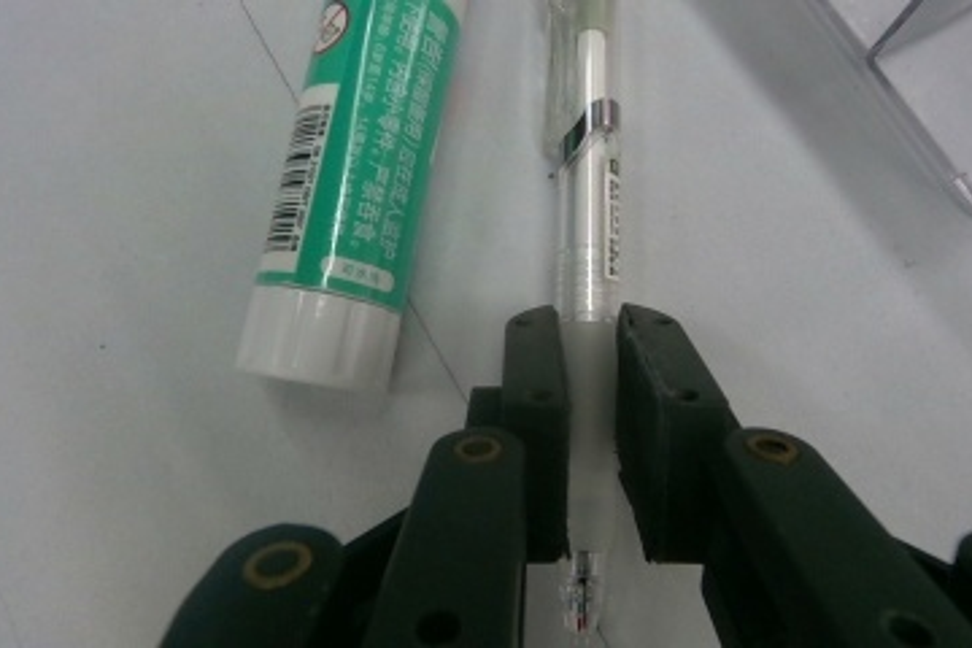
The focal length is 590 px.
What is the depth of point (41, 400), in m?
0.116
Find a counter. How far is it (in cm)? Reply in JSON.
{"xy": [128, 446], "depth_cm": 11.4}
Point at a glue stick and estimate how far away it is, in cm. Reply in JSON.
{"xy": [349, 174], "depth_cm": 9.4}
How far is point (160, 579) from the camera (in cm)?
10.9
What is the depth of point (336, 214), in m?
0.093
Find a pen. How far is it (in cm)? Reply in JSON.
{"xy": [589, 203], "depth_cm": 9.4}
